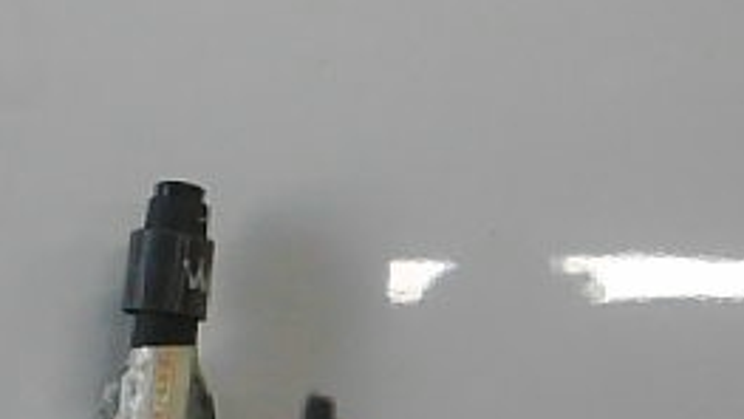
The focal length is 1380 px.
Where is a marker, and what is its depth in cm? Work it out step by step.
Pixel: (162, 400)
Opposite edges: (118, 393), (208, 397)
Size in the image = √((208 - 118)² + (397 - 393)²) = 90 px
Real size ≈ 2.3 cm
Distance from the camera = focal length × real size / size in the image = 1380 × 2.3 / 90 = 35.3 cm
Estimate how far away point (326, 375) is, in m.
0.370
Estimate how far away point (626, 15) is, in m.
0.383
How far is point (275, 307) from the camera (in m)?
0.373
